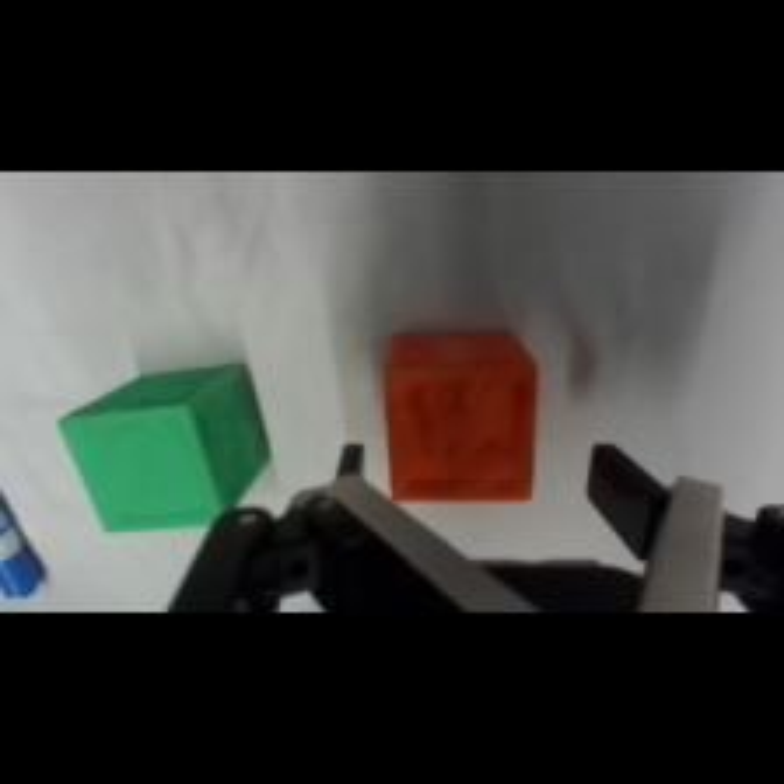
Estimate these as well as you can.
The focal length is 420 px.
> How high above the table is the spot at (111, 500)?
Around 4.9 cm.
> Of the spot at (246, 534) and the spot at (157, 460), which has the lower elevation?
The spot at (157, 460).
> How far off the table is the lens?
Around 18.7 cm.
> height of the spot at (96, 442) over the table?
Around 4.9 cm.
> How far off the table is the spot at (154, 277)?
Around 0.0 cm.
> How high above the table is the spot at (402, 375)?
Around 5.4 cm.
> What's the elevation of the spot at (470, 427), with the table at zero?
Around 5.4 cm.
